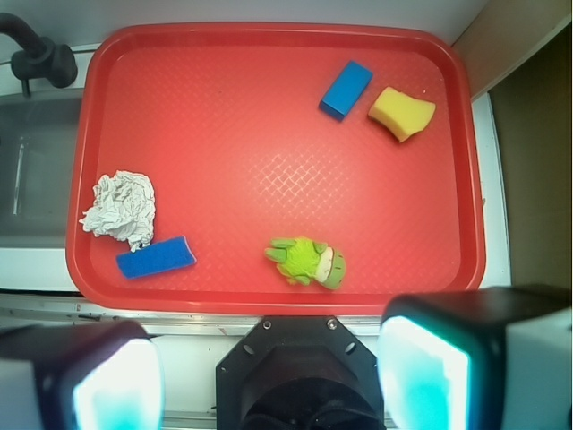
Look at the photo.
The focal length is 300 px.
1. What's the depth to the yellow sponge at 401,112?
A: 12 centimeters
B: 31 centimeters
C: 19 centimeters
B: 31 centimeters
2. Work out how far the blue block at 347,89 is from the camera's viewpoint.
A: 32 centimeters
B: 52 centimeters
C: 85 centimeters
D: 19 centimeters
A: 32 centimeters
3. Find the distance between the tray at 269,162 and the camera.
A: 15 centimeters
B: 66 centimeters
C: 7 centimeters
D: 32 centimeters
D: 32 centimeters
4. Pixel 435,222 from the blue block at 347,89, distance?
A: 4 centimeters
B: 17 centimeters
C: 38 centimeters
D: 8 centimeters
B: 17 centimeters
